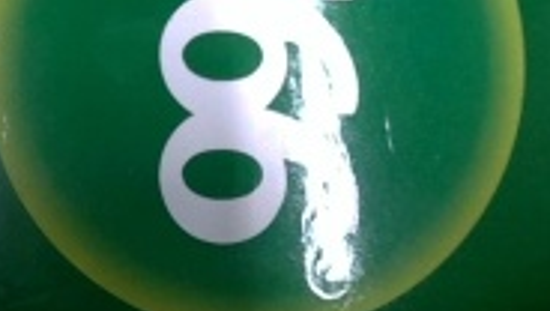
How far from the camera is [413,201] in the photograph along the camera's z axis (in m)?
0.077

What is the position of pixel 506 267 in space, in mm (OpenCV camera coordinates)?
(25, 12, 79)

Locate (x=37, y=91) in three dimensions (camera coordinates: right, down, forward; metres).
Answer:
(-0.026, -0.007, 0.068)

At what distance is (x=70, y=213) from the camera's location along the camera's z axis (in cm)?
6.9

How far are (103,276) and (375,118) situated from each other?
35 millimetres

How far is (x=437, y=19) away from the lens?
76mm

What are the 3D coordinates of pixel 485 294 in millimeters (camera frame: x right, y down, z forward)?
(23, 15, 79)

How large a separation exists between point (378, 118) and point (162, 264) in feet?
0.095

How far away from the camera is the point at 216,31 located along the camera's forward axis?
7.1 cm

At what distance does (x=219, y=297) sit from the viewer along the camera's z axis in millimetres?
73

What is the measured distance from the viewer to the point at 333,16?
0.074 m

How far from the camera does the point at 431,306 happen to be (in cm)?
7.8

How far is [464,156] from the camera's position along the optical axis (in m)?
0.078

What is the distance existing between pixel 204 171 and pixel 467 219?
0.030 metres

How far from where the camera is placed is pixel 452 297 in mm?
78

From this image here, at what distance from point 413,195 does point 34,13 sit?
47mm
